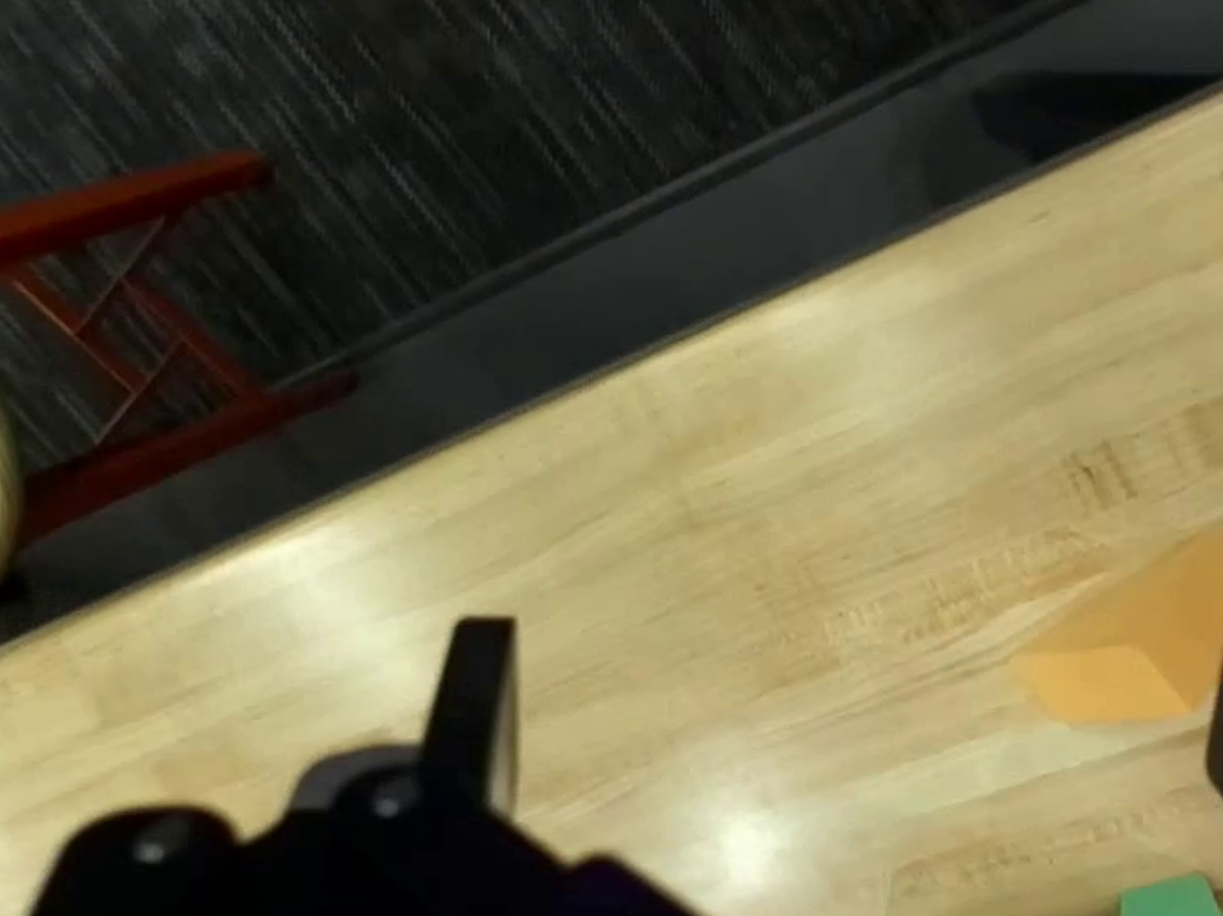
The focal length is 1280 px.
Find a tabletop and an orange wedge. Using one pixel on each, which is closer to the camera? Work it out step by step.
Tabletop: at (774, 582), depth ≈ 54.8 cm
Orange wedge: at (1157, 634), depth ≈ 48.1 cm
Comparison: 48.1 < 54.8
Closer: orange wedge
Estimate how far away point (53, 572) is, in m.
1.747
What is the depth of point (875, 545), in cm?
53.5
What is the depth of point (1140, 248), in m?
0.478
